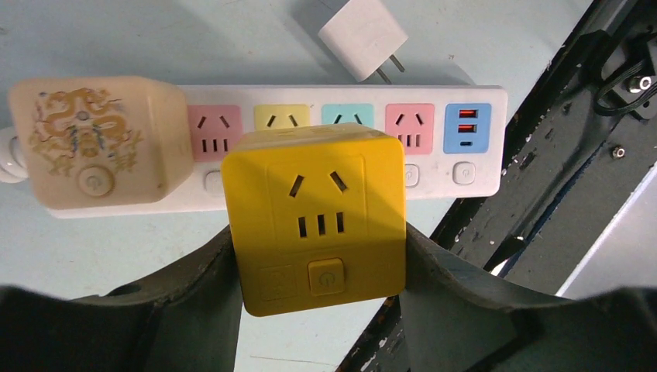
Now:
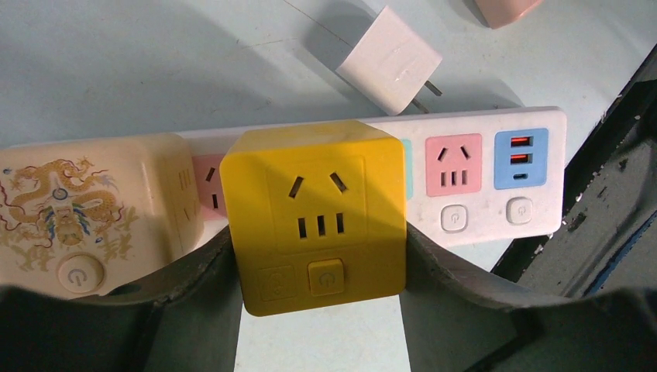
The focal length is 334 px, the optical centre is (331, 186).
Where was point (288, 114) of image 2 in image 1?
[267, 66]
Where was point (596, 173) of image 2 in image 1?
[543, 116]
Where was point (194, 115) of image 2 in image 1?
[184, 68]
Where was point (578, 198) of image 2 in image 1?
[528, 139]
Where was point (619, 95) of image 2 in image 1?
[562, 45]
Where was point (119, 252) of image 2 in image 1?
[127, 166]
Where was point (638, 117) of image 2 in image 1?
[579, 65]
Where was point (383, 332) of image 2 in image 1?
hidden
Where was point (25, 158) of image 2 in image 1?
[52, 86]
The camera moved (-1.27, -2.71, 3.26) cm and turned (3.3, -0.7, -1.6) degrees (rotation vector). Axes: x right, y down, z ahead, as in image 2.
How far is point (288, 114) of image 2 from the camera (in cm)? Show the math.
Same point in image 1: (267, 66)
Lens distortion: small
Without the rotation = (267, 66) rotated by (-3.3, 0.7, 1.6) degrees = (275, 86)
Disparity in y = 86 - 114 = -28 px
Pixels from centre = 86 - 186 = -100 px
Depth = (focal length * move down - pixels from centre * move ahead) / disparity = (334 * (-2.71) - (-100) * 3.26) / (-28) = (-905.14 - (-326)) / (-28) = -579.14 / (-28) = 20.7 cm
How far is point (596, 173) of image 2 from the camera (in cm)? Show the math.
Same point in image 1: (543, 116)
Lens distortion: small
Without the rotation = (543, 116) rotated by (-3.3, 0.7, 1.6) degrees = (548, 141)
Disparity in x = 548 - 596 = -48 px
Pixels from centre = 548 - 331 = 217 px
Depth = (focal length * move right - pixels from centre * move ahead) / disparity = (334 * (-1.27) - 217 * 3.26) / (-48) = (-424.18 - 707.42) / (-48) = -1131.6 / (-48) = 23.6 cm
